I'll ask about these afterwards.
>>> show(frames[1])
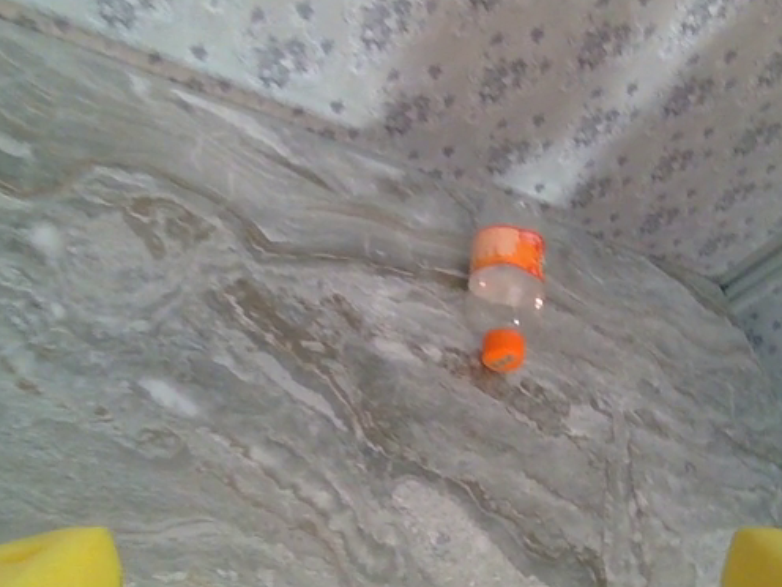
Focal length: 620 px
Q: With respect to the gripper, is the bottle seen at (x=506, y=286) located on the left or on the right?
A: right
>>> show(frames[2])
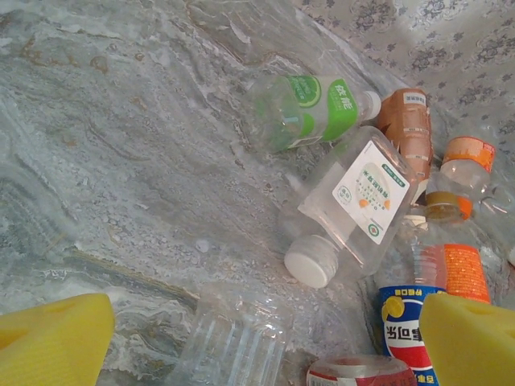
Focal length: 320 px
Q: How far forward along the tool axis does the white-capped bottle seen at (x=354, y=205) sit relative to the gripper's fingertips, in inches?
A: 6.5 inches
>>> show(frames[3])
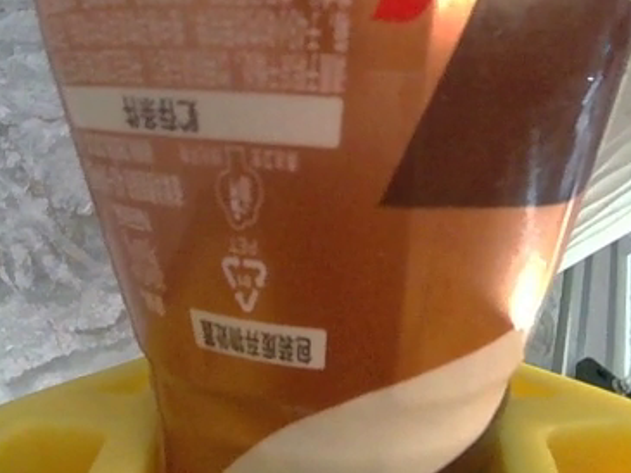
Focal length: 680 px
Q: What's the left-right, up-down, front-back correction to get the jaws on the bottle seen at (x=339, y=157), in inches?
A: right: 0.0 inches, then up: 1.9 inches, then back: 0.9 inches
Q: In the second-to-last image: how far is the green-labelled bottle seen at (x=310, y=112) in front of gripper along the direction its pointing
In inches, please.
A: 8.0 inches
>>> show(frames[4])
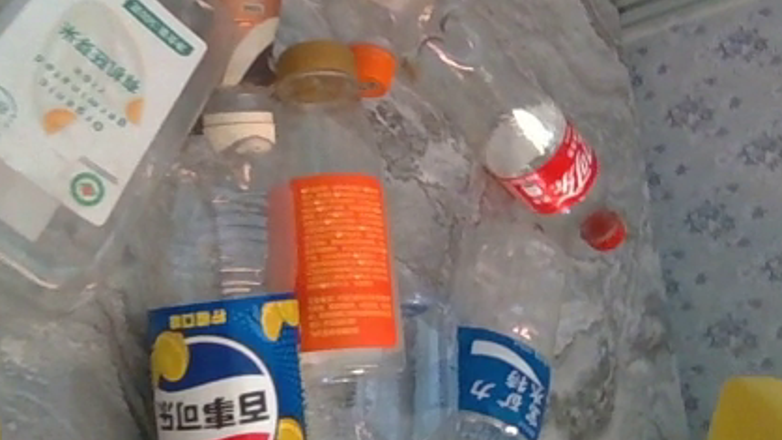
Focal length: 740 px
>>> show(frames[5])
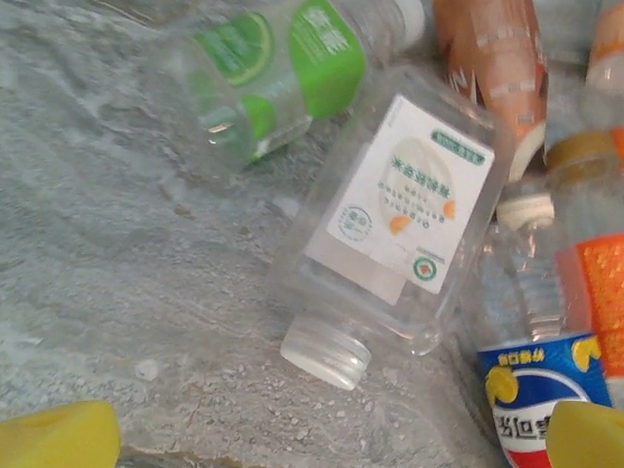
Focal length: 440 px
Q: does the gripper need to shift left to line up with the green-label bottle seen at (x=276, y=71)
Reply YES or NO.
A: YES
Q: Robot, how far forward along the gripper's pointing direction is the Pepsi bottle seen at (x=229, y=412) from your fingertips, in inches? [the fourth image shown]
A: 4.7 inches
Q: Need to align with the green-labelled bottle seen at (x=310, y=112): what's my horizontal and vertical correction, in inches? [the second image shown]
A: right: 1.5 inches, then up: 0.7 inches
